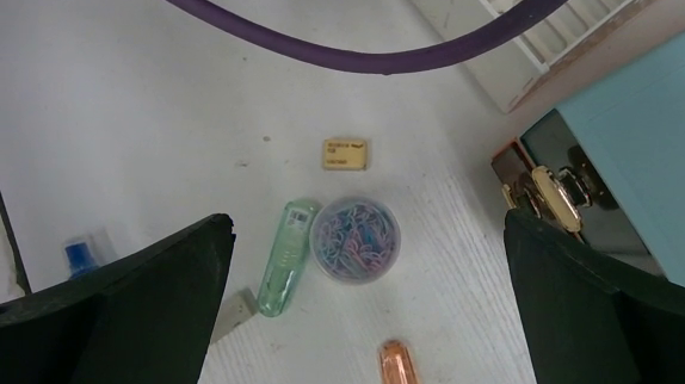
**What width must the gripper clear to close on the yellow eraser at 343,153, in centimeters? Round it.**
2

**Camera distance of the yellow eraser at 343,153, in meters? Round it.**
0.36

